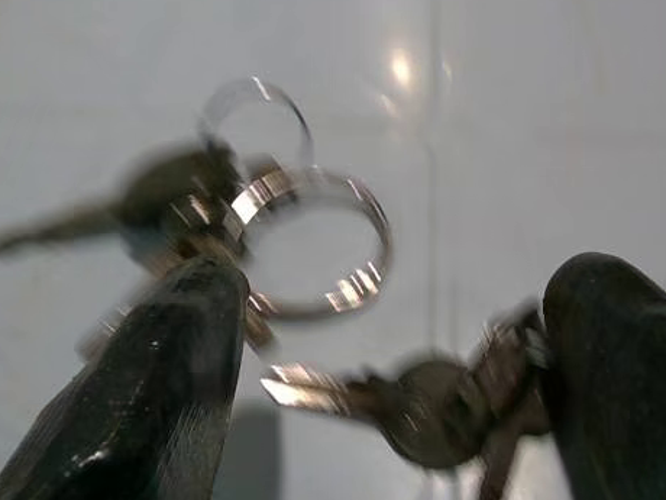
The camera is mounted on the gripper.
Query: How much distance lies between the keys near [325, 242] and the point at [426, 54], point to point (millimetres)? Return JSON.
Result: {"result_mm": 79}
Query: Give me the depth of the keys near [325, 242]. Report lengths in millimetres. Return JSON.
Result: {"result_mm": 139}
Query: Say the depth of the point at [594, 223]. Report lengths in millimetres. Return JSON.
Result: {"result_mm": 130}
